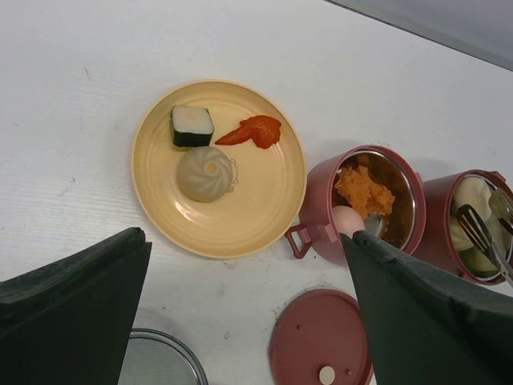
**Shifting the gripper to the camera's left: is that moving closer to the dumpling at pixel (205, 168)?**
yes

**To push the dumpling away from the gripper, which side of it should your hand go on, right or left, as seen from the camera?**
right

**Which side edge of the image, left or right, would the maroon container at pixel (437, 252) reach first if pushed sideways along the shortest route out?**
right

